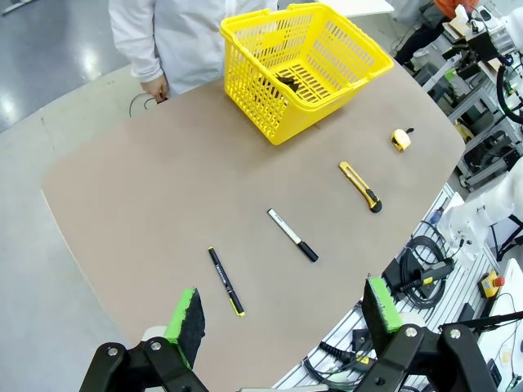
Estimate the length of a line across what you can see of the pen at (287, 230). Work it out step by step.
Actual span ≈ 13.6 cm
Opposite edges: (269, 210), (316, 260)
Apparent span = sqrt((316 - 269)^2 + (260 - 210)^2) = 69 px
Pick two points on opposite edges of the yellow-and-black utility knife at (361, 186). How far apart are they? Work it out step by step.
Actual span ≈ 14.2 cm
Opposite edges: (343, 161), (379, 210)
Apparent span = sqrt((379 - 343)^2 + (210 - 161)^2) = 61 px
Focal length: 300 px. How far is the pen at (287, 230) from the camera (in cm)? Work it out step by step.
Depth = focal length * actual span / apparent span = 300 * 13.6 / 69 = 59.1 cm
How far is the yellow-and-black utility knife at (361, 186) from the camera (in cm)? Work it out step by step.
Depth = focal length * actual span / apparent span = 300 * 14.2 / 61 = 69.8 cm
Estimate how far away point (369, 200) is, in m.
0.656
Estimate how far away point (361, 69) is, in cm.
66.5
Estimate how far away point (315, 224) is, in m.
0.602
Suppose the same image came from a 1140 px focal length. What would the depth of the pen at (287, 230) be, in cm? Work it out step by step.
Depth = focal length * actual span / apparent span = 1140 * 13.6 / 69 = 224.7 cm
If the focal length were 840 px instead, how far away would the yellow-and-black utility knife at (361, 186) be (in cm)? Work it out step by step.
Depth = focal length * actual span / apparent span = 840 * 14.2 / 61 = 195.5 cm
